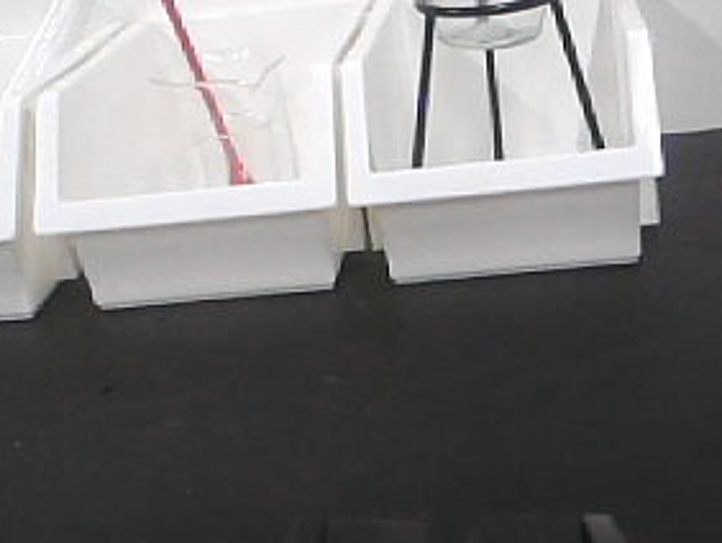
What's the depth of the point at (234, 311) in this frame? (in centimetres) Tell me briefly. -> 65.6 cm, roughly.
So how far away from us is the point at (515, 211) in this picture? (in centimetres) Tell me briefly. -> About 62.1 cm from the camera.
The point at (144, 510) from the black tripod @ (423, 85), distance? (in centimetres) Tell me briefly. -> About 28.2 cm, straight-line.
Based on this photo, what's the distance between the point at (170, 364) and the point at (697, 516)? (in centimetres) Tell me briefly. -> I get 27.5 cm.
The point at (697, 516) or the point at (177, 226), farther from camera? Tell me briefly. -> The point at (177, 226) sits farther back.
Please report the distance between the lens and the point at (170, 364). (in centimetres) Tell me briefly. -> The camera is 60.9 cm from the point at (170, 364).
